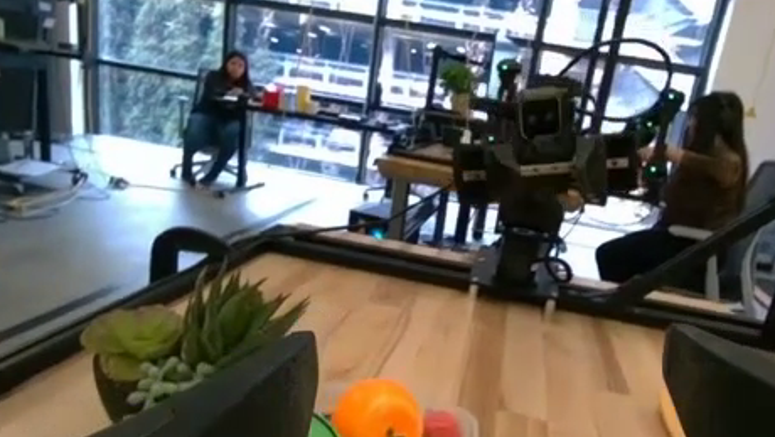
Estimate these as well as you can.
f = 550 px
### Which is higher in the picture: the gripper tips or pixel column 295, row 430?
the gripper tips

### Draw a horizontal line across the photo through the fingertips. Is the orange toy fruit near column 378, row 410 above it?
no

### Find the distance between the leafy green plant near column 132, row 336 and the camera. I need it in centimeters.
35.5 cm

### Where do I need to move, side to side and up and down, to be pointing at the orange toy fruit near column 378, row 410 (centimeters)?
4.4 cm left and 12.5 cm down

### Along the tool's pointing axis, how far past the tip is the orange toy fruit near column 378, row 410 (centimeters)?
15.4 cm

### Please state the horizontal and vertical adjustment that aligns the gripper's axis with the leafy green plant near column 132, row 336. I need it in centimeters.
21.2 cm left and 11.5 cm down

